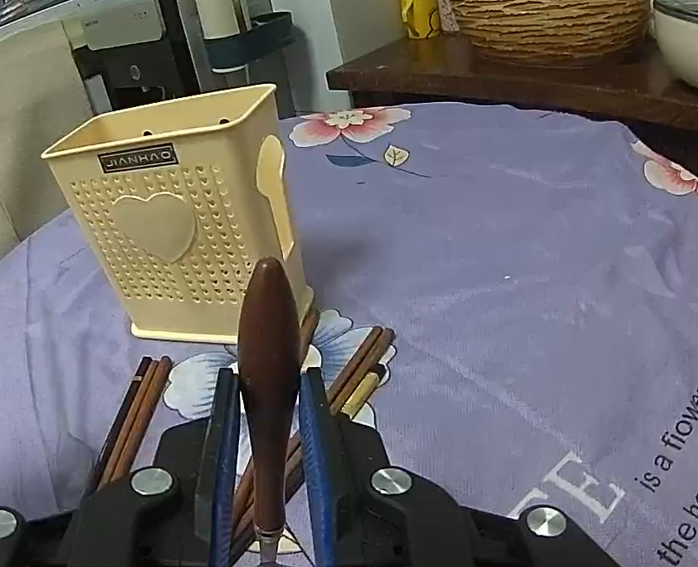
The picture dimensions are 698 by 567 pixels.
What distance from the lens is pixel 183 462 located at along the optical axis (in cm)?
8.6

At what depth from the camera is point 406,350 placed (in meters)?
0.309

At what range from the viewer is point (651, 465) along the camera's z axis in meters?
0.211

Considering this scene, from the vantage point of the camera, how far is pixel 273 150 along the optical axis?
0.946 feet

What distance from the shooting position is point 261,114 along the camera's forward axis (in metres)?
0.265

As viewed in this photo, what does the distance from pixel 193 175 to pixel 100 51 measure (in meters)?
0.936

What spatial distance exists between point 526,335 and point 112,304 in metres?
0.319

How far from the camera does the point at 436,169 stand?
49.7 cm

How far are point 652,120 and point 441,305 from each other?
525 mm

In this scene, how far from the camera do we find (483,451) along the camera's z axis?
9.42 inches

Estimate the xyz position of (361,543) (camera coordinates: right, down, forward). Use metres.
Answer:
(0.003, 0.040, 0.072)

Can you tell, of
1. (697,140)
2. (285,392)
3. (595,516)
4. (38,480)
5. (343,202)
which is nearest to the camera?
(285,392)

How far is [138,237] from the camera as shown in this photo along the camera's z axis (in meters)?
0.294

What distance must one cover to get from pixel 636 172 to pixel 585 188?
0.065 meters

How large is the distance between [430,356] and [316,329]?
8.0cm

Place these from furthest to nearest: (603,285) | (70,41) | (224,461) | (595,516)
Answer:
(70,41)
(603,285)
(595,516)
(224,461)

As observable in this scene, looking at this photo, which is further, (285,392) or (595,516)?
(595,516)

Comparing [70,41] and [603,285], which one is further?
[70,41]

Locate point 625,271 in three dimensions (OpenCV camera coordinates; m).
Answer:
(0.196, -0.006, 0.322)

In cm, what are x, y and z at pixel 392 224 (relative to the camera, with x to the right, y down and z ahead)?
(3.7, -4.9, 42.8)

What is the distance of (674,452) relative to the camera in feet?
0.702

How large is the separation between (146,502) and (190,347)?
0.282m
